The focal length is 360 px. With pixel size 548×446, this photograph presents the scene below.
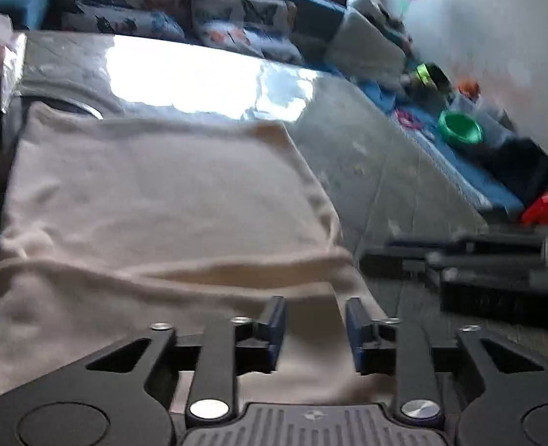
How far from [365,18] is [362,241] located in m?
2.215

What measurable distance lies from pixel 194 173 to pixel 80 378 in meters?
0.261

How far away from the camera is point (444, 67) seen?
2.232 m

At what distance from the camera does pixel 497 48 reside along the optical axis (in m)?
1.851

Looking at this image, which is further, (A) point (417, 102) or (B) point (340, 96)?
(A) point (417, 102)

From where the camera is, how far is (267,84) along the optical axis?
554 millimetres

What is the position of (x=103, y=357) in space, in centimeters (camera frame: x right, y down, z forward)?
(-4.3, 3.3, 7.9)

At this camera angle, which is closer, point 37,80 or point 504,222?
point 37,80

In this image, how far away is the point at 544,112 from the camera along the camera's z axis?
164.6cm

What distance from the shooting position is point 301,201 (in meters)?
0.337

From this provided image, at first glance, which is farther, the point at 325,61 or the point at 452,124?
the point at 325,61

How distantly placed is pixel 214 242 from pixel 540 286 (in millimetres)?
211

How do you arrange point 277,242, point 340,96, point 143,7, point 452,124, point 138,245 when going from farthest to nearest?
point 452,124 > point 143,7 > point 340,96 > point 277,242 > point 138,245

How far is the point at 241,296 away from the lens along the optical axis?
0.226m

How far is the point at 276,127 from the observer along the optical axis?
407 mm

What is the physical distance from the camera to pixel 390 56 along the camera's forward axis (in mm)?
2168

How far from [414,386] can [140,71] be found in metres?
0.492

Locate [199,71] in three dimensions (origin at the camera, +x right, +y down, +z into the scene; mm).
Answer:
(-116, -223, 501)

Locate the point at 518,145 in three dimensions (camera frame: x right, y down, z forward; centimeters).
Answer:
(135.6, -43.4, 166.0)

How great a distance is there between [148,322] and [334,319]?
12.0 centimetres

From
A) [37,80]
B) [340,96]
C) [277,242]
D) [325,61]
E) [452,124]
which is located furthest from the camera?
[325,61]

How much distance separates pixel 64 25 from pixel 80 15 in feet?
0.251

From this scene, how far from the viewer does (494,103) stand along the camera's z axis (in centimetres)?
194.3
